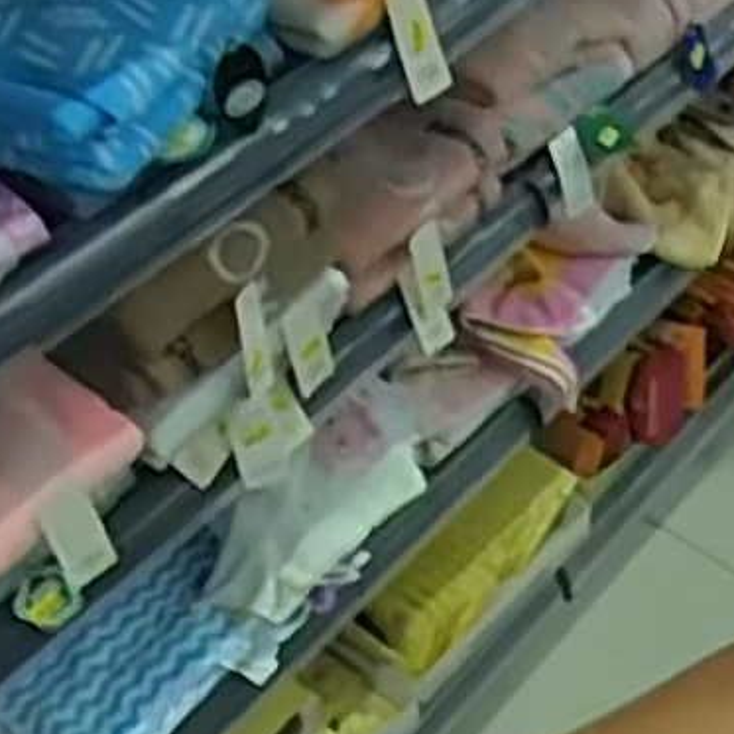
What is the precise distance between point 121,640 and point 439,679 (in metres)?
0.45

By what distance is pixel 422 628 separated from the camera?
4.937 ft

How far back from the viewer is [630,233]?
152.7 centimetres

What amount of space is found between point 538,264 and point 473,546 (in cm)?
34.0

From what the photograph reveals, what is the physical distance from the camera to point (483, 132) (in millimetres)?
1162

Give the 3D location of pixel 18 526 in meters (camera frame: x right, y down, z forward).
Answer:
(-0.216, 0.102, 0.863)

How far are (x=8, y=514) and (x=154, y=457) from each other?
0.13 meters

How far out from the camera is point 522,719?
1918mm

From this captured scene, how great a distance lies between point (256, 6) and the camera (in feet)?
2.81

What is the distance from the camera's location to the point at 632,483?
5.514ft

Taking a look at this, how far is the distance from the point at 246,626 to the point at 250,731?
29.8 cm

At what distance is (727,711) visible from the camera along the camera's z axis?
1.175 feet

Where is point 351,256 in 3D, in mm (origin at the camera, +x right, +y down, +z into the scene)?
(-10, -88, 1077)

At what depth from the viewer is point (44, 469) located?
889mm

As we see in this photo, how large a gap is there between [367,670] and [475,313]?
0.42m

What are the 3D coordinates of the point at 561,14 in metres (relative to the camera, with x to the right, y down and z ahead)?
(0.179, -0.320, 1.204)

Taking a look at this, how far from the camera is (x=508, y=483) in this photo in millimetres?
1606

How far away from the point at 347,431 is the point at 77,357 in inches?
14.03
